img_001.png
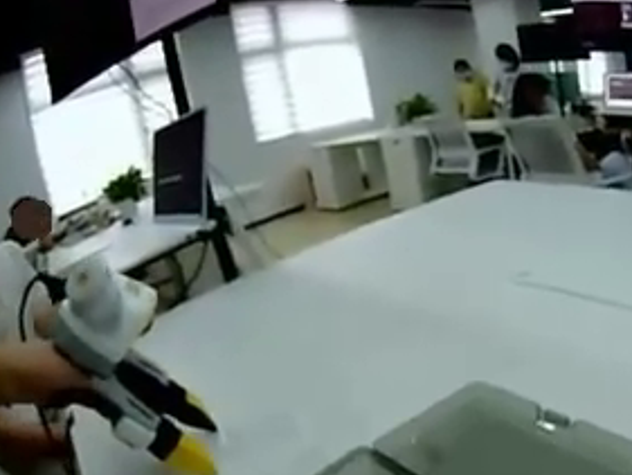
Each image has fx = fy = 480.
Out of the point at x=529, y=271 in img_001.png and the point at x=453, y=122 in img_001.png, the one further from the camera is the point at x=453, y=122 in img_001.png.
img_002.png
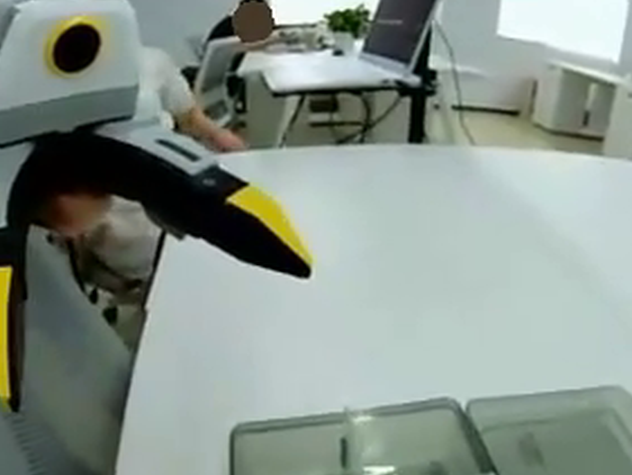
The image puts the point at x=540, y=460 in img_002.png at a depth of 0.20 m.
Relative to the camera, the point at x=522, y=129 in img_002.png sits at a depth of 4.29 m.
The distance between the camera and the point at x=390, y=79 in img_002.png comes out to 0.83 m.
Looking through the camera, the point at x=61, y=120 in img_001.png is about 4.21 m away.
